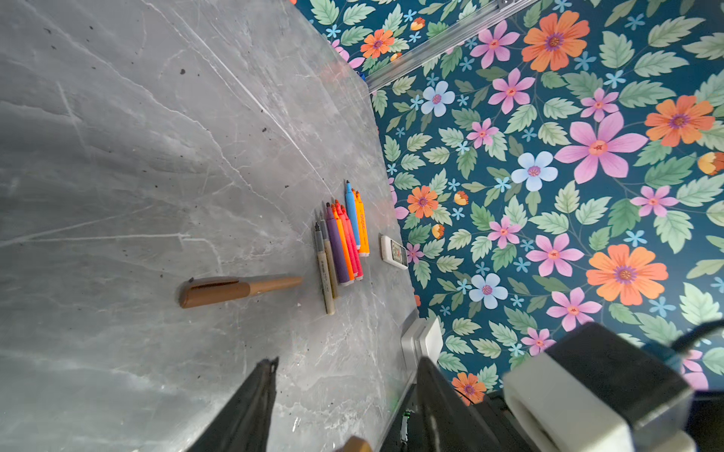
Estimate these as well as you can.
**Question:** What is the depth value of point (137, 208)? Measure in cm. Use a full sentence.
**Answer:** Point (137, 208) has a depth from the camera of 18.6 centimetres.

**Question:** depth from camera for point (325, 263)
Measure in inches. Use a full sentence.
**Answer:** From the viewpoint of this photo, point (325, 263) is 14.0 inches away.

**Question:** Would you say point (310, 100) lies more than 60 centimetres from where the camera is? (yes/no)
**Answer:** No.

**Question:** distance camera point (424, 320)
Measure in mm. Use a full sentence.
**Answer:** Along the camera's viewing axis, point (424, 320) is 639 millimetres out.

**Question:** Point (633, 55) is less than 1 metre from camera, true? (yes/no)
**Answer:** Yes.

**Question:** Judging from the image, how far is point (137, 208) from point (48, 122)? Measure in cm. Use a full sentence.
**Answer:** Measured in 3D, the distance from point (137, 208) to point (48, 122) is 6.4 centimetres.

